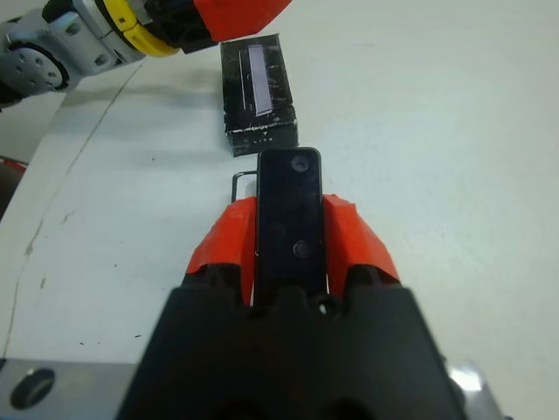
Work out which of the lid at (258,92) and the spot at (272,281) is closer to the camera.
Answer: The spot at (272,281) is closer to the camera.
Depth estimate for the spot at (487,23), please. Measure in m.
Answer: It's 0.274 meters away.
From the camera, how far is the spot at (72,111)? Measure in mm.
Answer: 251 millimeters from the camera.
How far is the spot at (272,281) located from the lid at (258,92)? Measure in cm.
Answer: approx 16.6 centimeters
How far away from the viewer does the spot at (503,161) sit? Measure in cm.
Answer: 19.7 centimeters.
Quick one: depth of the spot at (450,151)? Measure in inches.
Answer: About 8.0 inches.
